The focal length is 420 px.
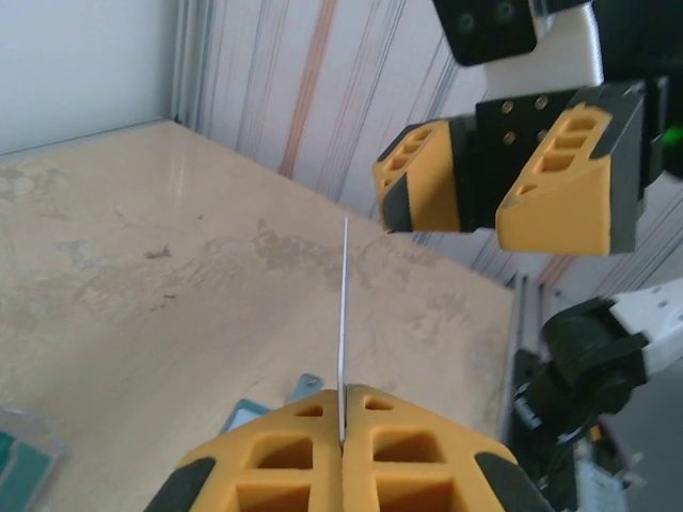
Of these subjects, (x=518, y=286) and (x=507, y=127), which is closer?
(x=507, y=127)

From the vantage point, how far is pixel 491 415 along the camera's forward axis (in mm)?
456

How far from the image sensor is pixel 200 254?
52.5 centimetres

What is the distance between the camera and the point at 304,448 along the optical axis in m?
0.07

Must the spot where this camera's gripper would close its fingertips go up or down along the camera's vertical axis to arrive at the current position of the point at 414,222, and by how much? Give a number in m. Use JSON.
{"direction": "up", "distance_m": 0.048}

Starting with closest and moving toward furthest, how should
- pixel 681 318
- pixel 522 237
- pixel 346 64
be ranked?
pixel 522 237
pixel 681 318
pixel 346 64

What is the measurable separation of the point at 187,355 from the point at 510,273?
0.57 meters

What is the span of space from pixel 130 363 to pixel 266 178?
0.43 meters

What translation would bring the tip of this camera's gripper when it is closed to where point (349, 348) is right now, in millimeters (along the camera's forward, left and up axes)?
(377, -13, -73)

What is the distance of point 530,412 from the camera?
1.442ft

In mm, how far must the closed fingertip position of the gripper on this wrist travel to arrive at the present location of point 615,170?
118

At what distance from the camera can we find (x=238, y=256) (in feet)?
1.78

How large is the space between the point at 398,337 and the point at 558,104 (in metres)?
0.37

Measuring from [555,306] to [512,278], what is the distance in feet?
0.27

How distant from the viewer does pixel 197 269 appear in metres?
0.50

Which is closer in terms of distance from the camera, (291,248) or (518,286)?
(291,248)

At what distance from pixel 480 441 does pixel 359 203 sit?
74.6 centimetres

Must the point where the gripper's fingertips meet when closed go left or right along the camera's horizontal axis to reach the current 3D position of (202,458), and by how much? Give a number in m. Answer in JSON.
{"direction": "left", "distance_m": 0.022}

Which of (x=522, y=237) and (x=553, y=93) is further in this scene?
(x=553, y=93)

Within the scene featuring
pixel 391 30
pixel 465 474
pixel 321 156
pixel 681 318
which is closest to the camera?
pixel 465 474

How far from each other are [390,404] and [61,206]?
0.57m

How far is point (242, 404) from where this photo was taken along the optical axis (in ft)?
1.23

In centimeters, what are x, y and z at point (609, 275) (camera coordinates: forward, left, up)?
(67.4, -44.6, -3.7)

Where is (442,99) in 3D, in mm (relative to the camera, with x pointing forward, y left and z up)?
(667, -169, 247)

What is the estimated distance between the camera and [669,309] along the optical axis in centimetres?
36.4

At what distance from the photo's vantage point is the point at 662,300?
373 mm

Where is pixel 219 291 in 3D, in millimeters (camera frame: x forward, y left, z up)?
(482, 137, -45)
